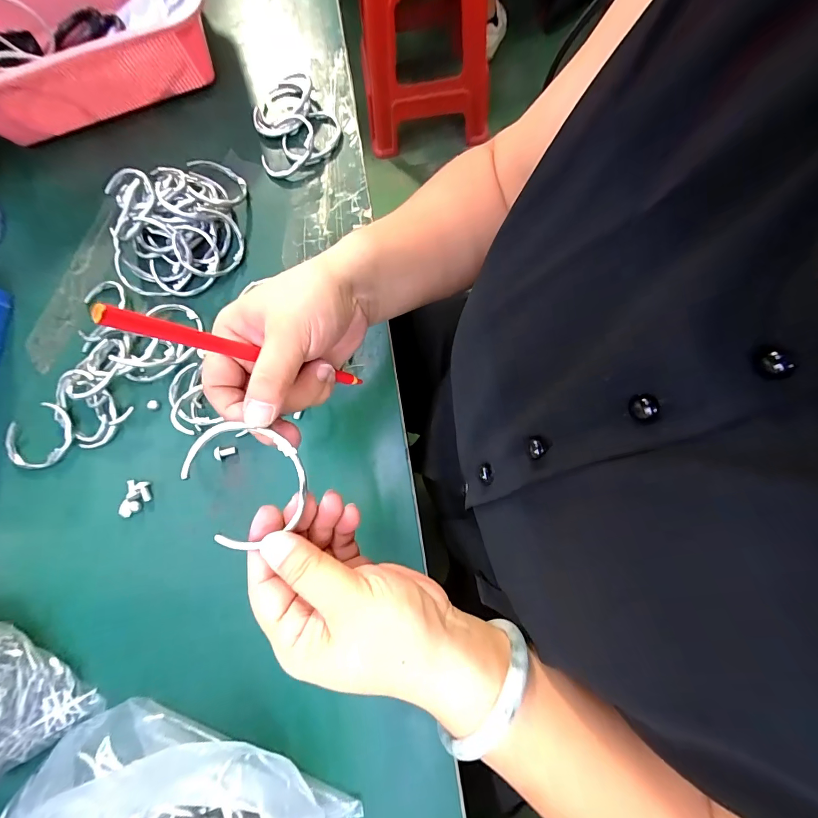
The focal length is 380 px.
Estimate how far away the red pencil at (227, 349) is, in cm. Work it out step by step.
Edges: (89, 311), (360, 380)
Real span across the view ~ 16.3 cm
Span in the image = sqrt((360 - 89)**2 + (380 - 311)**2) = 280 px
Depth = focal length * real span / span in the image = 380 * 16.3 / 280 = 22.1 cm
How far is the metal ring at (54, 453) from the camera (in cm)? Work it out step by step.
Edges: (5, 437), (74, 437)
Real span across the view ~ 6.5 cm
Span in the image = 74 - 5 = 69 px
Depth = focal length * real span / span in the image = 380 * 6.5 / 69 = 35.8 cm
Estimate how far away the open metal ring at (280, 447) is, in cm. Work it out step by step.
Edges: (242, 422), (242, 551)
Real span across the view ~ 6.8 cm
Span in the image = 551 - 422 = 129 px
Depth = focal length * real span / span in the image = 380 * 6.8 / 129 = 20.0 cm
